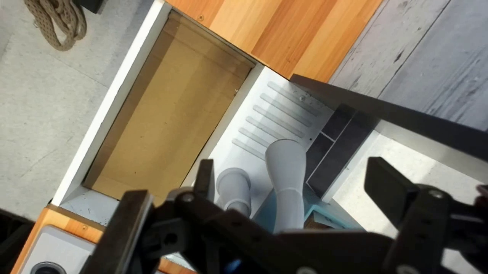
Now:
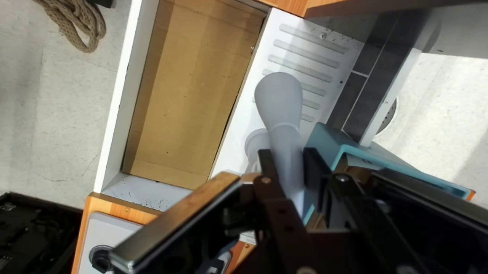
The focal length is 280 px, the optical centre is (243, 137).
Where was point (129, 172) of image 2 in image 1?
[90, 187]
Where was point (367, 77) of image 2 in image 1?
[334, 141]
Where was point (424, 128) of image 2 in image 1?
hidden
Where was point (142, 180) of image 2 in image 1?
[103, 197]
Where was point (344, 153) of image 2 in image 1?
[313, 211]
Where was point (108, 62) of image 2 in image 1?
[80, 65]
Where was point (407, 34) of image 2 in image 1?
[373, 124]
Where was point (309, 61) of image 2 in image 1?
[287, 117]
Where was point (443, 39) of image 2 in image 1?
[399, 137]
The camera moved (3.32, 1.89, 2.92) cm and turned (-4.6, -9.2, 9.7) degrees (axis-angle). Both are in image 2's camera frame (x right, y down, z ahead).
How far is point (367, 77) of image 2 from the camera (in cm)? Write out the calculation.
Same point in image 1: (334, 141)
Lens distortion: small
Without the rotation = (334, 141) rotated by (4.6, 9.2, -9.7) degrees = (385, 98)
Parallax in y = 98 - 77 = 21 px
Pixels from centre = 98 - 137 = -39 px
Depth = (focal length * move down - pixels from centre * move ahead) / parallax = (280 * 1.89 - (-39) * 2.92) / 21 = (529.2 - (-113.88)) / 21 = 643.08 / 21 = 30.6 cm
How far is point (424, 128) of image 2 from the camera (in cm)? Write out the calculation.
Same point in image 1: hidden, so can't triangulate
Estimated depth: about 104.3 cm
